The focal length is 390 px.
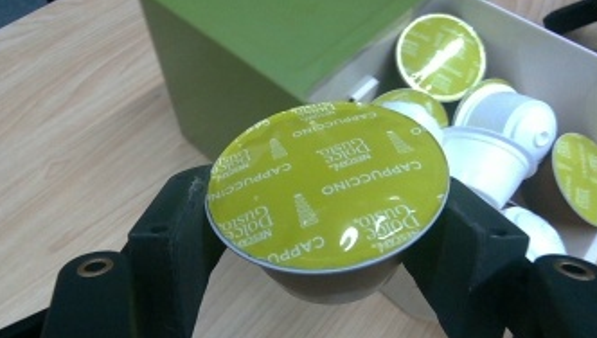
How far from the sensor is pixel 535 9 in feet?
1.378

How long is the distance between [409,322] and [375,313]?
0.069 ft

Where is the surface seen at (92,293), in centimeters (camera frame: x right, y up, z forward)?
(-3.3, -2.0, 5.9)

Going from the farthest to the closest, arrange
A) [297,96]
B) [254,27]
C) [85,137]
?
[85,137] > [254,27] > [297,96]

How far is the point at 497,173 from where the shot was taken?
194 mm

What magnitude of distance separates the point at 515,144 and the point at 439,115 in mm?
39

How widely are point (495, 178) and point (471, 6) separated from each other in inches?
4.07

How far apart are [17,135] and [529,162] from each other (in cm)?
36.1

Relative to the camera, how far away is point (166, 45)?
8.71 inches

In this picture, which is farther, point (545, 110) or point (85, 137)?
point (85, 137)

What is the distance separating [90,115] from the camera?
318 millimetres

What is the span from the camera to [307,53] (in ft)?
0.592

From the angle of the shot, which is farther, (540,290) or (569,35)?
(569,35)

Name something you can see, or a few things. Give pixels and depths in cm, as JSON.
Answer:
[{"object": "yellow-green foil-topped capsule", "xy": [327, 184], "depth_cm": 8.4}]

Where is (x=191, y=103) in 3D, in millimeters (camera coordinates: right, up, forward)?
(-69, 42, 249)

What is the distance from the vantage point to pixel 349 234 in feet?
0.248

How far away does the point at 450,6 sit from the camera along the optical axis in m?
0.236

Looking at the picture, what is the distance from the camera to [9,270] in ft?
0.798
